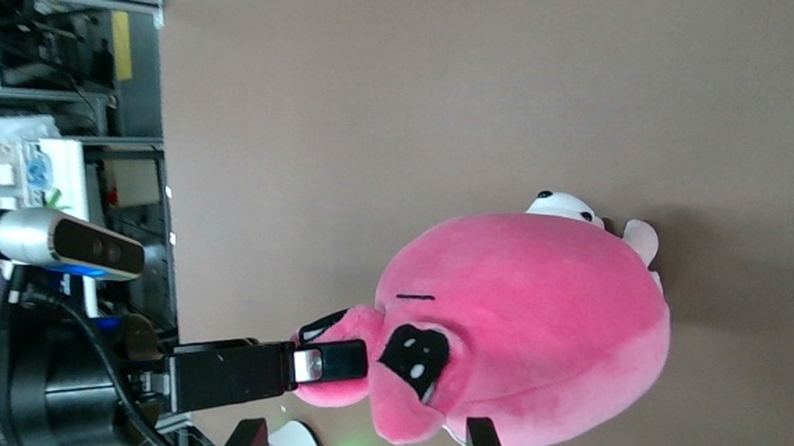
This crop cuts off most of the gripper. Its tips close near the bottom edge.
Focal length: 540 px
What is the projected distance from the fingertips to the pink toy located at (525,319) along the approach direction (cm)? approx. 10.1 cm
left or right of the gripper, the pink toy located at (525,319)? right
